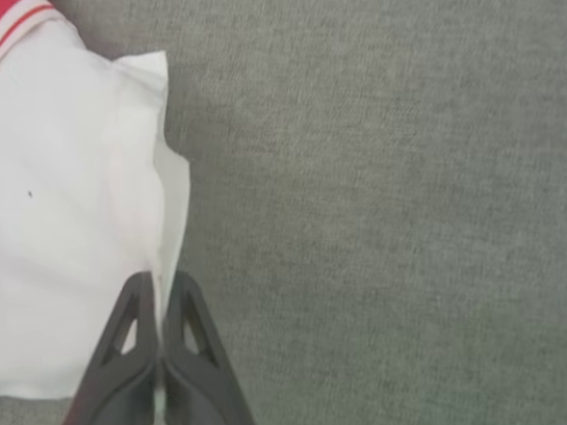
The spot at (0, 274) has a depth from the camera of 151mm.
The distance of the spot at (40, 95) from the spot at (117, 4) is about 60mm.
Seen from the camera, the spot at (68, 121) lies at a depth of 154mm.
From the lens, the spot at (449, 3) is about 187mm away.
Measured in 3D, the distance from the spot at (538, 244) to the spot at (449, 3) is 83mm.
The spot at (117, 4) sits 200mm from the camera.
